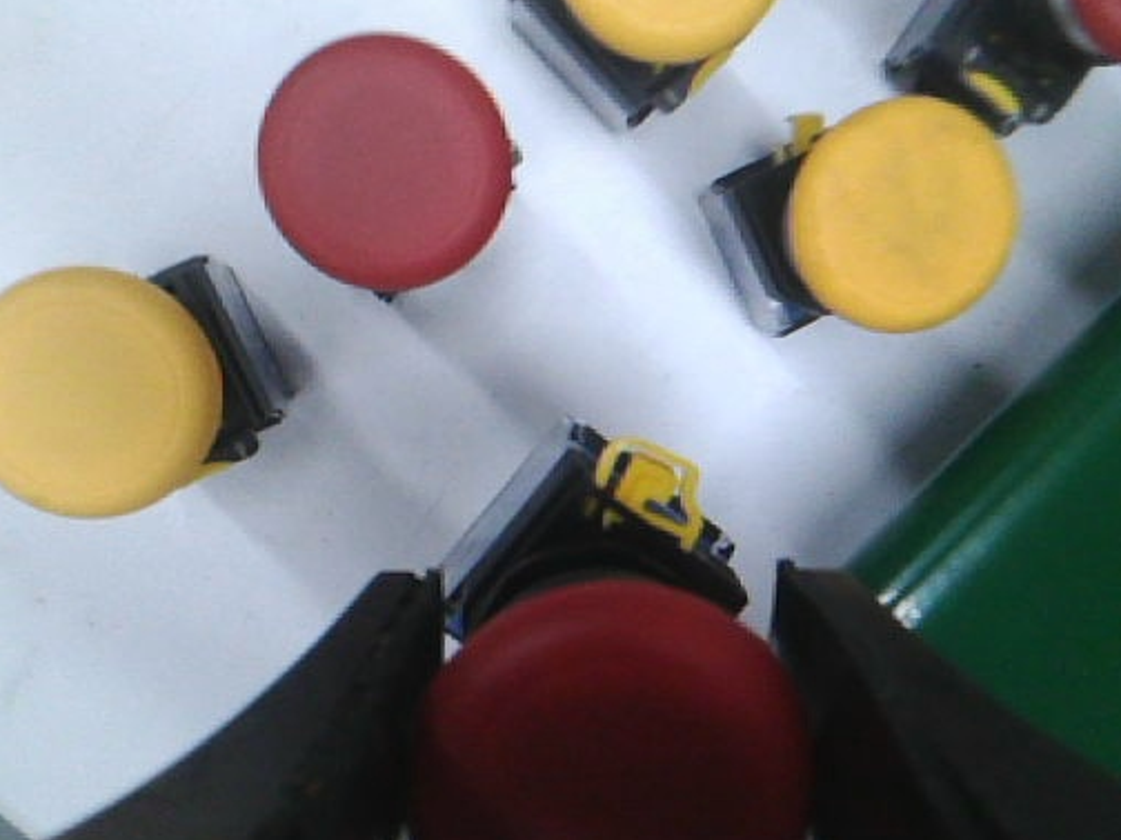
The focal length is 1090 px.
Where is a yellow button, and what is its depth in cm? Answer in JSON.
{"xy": [85, 372], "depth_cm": 16.5}
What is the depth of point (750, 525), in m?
0.258
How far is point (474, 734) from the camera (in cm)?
9.8
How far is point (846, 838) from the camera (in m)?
0.097
